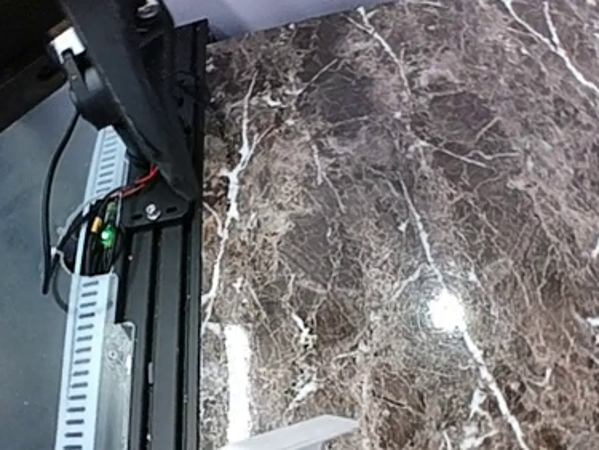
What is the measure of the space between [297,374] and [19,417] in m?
0.247

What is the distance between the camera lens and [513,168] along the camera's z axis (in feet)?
1.478

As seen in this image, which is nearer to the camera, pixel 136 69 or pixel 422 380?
pixel 136 69

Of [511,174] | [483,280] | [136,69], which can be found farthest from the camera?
[511,174]

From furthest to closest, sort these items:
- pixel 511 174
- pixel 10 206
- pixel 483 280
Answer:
pixel 10 206, pixel 511 174, pixel 483 280

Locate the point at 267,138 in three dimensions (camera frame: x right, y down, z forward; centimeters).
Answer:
(-3.0, -8.5, 52.8)

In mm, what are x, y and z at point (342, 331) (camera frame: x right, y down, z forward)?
(33, 79, 405)

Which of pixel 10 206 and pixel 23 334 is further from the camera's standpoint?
pixel 10 206

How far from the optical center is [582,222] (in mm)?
410

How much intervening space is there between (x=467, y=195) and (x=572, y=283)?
0.375 feet

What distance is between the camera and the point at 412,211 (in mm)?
449

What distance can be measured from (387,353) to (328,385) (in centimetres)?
4.9

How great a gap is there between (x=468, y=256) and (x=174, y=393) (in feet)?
0.827

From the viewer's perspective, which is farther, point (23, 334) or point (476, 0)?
point (476, 0)

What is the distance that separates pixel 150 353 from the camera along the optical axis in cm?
42.9

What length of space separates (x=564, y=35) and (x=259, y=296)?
16.66 inches

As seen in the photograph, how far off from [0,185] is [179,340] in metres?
0.333

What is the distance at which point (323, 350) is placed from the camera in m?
0.400

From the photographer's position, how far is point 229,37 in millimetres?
669

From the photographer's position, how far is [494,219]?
0.428m

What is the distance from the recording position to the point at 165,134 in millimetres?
123

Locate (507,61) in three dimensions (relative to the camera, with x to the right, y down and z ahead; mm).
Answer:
(216, -166, 520)

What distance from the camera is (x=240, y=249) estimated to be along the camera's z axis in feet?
1.520
